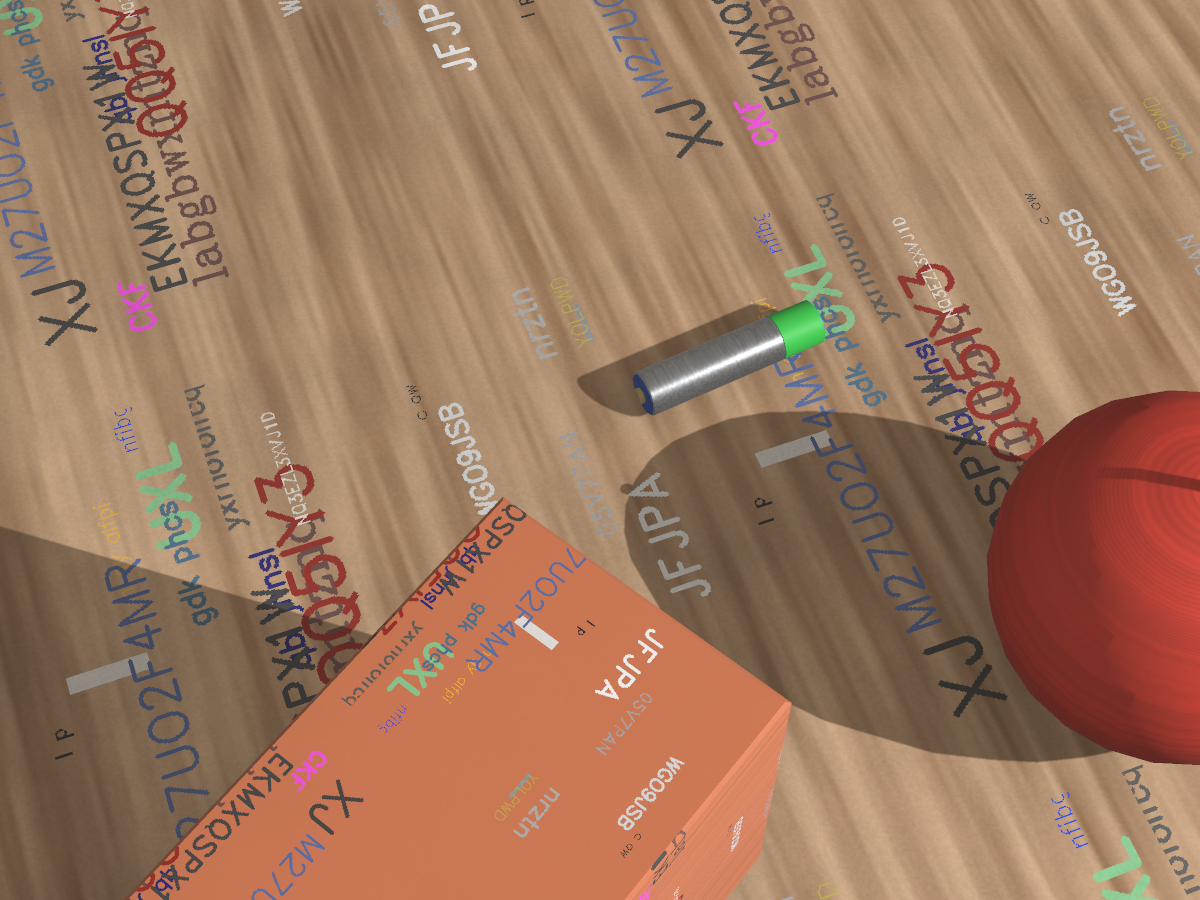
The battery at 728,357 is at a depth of forty-five centimetres.
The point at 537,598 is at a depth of thirty-five centimetres.
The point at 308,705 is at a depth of thirty-four centimetres.
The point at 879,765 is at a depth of forty-one centimetres.
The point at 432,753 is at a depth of thirty-three centimetres.
